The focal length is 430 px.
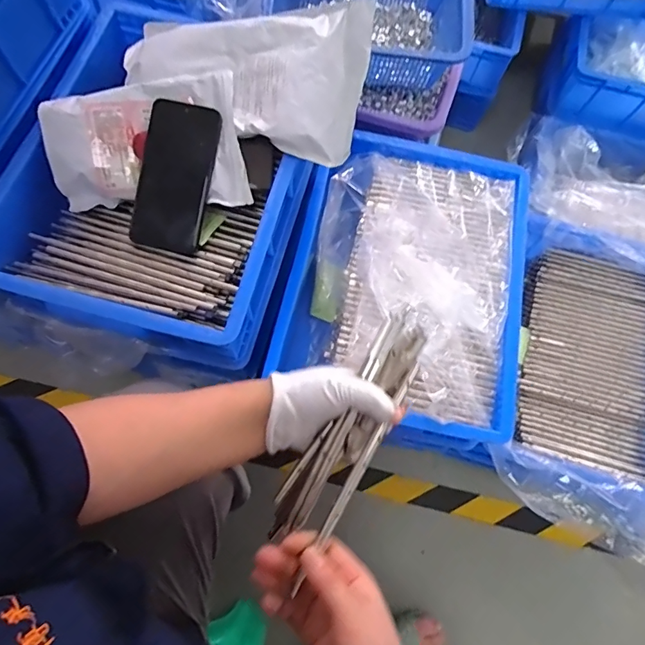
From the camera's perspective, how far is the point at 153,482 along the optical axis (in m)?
0.328

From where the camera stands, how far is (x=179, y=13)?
1.917 feet

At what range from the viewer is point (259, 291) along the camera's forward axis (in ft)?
1.773

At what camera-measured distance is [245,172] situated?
1.594 ft

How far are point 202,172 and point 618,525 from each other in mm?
635

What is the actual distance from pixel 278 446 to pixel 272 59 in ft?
1.384

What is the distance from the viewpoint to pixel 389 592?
72.2 centimetres

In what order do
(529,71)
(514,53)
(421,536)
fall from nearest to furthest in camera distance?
(421,536) < (514,53) < (529,71)

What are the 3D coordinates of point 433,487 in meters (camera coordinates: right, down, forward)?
(0.200, 0.300, 0.789)

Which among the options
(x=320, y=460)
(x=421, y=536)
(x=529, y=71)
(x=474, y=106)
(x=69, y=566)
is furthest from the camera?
(x=529, y=71)

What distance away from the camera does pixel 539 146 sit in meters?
0.905

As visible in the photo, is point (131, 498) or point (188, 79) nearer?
point (131, 498)

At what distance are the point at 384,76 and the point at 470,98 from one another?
0.375 metres

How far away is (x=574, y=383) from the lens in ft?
2.304

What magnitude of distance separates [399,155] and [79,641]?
641mm

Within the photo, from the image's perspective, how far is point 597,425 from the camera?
67.9 cm

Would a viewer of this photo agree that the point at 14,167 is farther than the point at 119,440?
Yes

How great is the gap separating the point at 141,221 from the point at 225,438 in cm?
28.2

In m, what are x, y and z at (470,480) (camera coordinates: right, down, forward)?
(0.267, 0.286, 0.788)

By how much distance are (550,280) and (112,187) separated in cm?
69.8

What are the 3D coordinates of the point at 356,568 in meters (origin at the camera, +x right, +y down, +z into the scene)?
(0.025, 0.187, 0.330)

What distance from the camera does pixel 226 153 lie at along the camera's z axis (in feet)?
1.577
